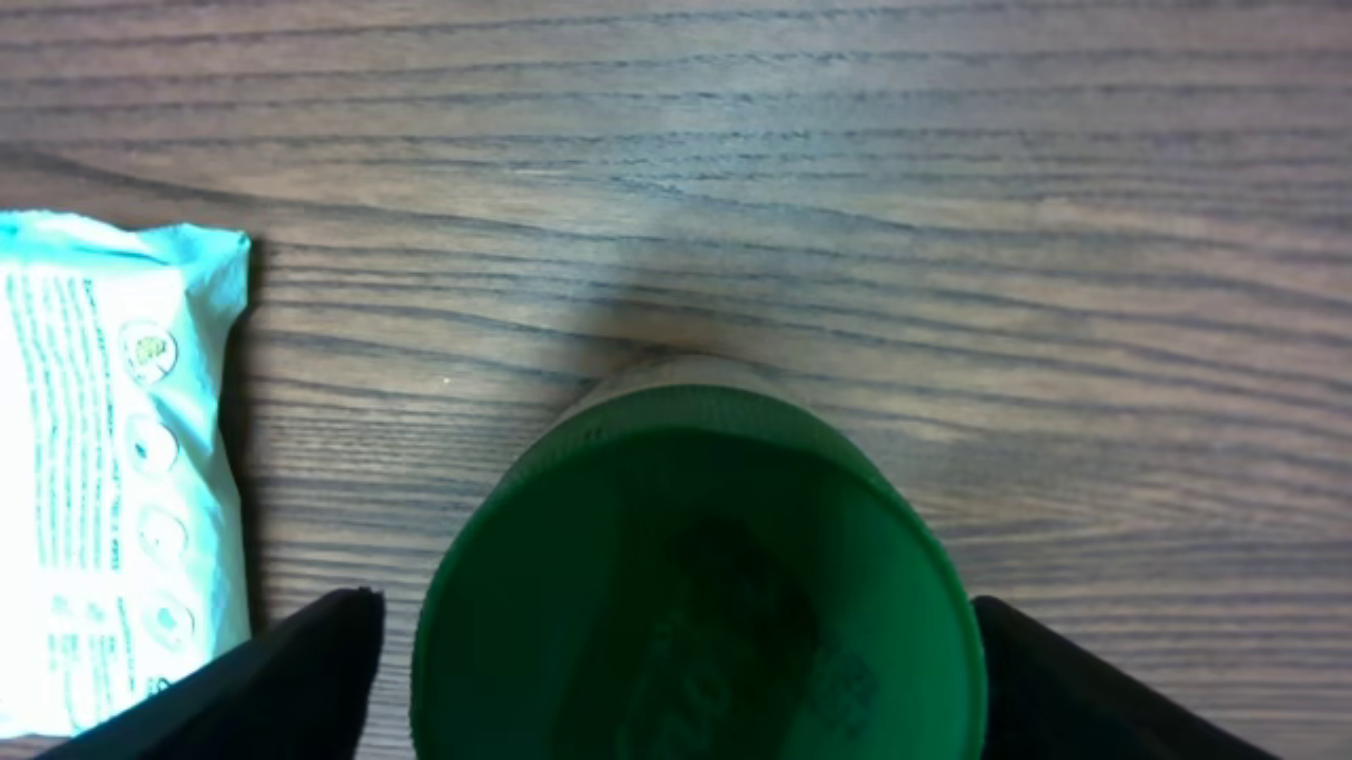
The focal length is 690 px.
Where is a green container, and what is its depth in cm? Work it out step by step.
Position in the image: (698, 604)
Opposite edges: (446, 558), (945, 558)
Size in the image = 945 - 446 = 499 px
True size ~ 5.1 cm
Distance from the camera = focal length * true size / size in the image = 690 * 5.1 / 499 = 7.1 cm
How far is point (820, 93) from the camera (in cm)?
14.9
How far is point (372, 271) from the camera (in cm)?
15.5
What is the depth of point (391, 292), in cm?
15.6
